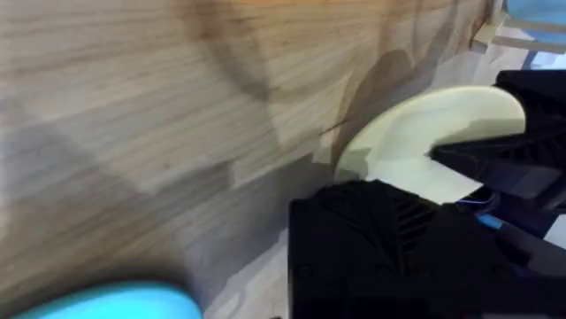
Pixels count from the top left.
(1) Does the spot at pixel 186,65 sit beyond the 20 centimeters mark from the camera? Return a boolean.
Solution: false
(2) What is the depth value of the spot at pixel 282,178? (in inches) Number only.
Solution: 6.1
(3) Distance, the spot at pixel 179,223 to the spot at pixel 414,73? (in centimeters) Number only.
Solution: 19.4
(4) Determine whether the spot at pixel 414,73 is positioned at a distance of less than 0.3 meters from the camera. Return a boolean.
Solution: true
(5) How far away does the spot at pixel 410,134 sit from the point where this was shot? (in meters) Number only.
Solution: 0.195
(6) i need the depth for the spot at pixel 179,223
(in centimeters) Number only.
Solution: 11.6
